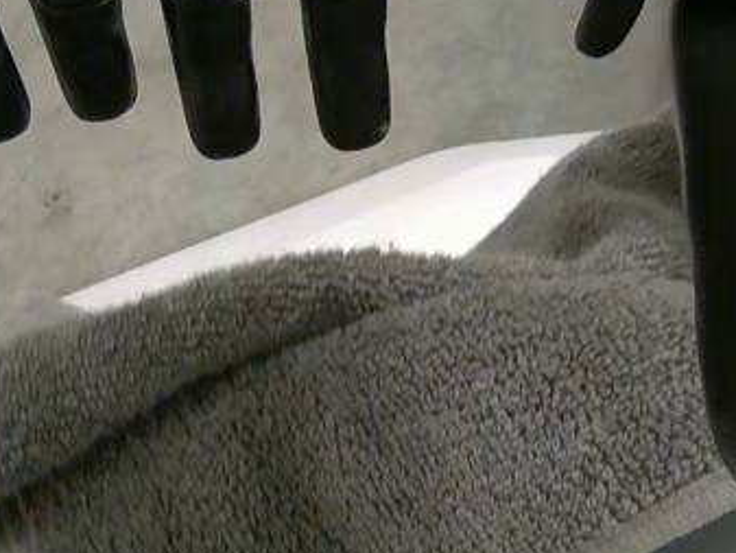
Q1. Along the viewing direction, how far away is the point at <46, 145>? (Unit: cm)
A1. I'd say 69.8 cm.

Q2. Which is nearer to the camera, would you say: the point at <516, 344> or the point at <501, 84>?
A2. The nearer one is the point at <516, 344>.

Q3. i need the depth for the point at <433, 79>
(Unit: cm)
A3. About 96.6 cm.

